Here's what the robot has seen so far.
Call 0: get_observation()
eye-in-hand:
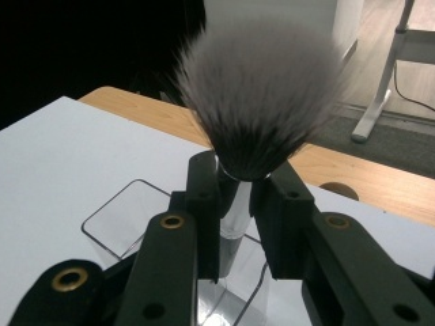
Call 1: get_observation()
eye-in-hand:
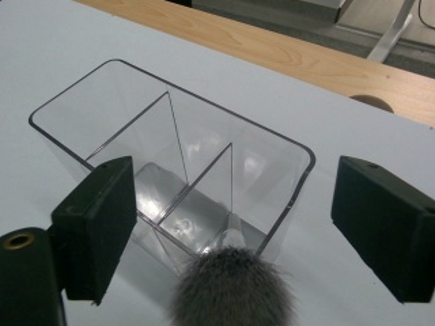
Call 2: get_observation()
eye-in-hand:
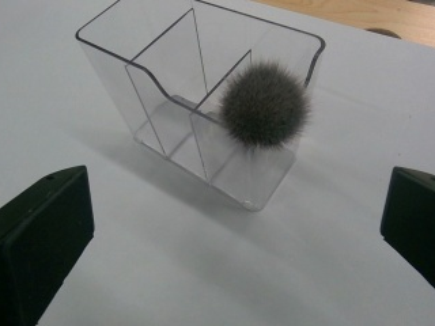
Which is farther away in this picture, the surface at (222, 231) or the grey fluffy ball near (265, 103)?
surface at (222, 231)
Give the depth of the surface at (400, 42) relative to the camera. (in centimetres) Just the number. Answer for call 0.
140.8
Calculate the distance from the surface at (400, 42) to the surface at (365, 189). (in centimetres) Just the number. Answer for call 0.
137.2
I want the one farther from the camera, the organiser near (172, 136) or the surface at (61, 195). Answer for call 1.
surface at (61, 195)
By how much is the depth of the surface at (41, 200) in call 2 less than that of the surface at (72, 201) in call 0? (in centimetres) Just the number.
30.1
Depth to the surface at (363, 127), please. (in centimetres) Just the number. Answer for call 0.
147.3
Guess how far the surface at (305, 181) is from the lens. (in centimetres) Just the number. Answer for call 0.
39.2
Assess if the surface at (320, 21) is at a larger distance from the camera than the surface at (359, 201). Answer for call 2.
yes
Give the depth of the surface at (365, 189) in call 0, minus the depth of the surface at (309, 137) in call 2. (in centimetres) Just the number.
13.8
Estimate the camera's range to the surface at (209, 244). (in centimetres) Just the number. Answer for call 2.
19.7
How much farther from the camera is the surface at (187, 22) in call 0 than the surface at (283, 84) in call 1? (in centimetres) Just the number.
126.8
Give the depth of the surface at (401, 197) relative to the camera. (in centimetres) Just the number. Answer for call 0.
35.9
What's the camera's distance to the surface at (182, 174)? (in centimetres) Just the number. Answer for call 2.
22.7
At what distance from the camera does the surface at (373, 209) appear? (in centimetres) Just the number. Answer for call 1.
8.2
